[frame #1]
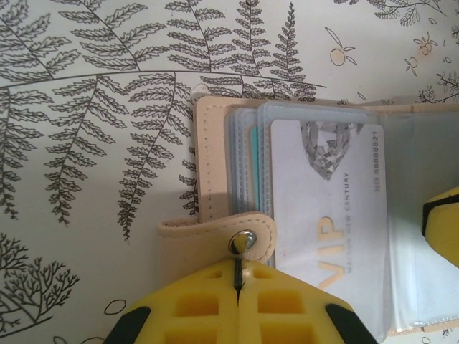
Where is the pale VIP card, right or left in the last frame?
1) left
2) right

2) right

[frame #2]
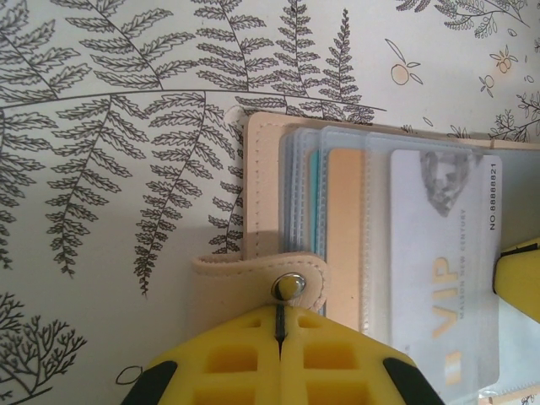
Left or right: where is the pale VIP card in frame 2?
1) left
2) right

2) right

